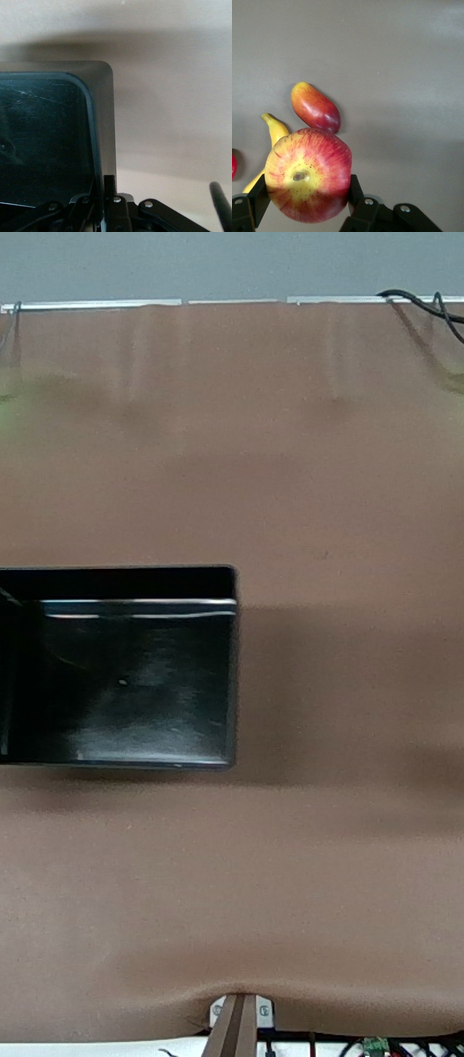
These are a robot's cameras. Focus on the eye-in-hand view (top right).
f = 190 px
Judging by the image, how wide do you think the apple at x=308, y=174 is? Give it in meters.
0.063 meters
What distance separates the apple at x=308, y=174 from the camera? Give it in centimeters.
12.7 centimeters
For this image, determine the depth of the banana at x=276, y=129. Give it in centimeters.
37.7 centimeters
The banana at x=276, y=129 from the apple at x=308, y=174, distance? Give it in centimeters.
26.3 centimeters
